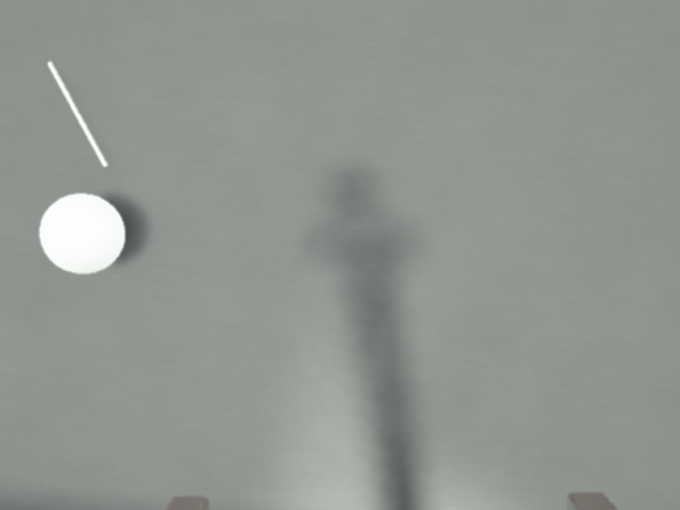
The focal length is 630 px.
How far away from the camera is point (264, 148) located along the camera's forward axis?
469 mm

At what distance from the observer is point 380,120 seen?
1.528 feet

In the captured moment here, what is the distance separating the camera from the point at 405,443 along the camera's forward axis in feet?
1.605

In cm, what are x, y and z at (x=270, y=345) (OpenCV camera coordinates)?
(-5.4, 7.0, 48.4)

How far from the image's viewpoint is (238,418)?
0.490 meters

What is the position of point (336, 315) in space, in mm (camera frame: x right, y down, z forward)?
(-3, 47, 480)

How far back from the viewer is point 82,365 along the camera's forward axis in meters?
0.488

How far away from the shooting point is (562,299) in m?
0.476

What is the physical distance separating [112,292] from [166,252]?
5.3 centimetres

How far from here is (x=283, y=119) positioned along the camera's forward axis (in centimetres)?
46.7

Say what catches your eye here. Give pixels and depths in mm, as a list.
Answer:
- ball (82, 233): 423 mm

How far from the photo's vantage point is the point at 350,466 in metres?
0.492
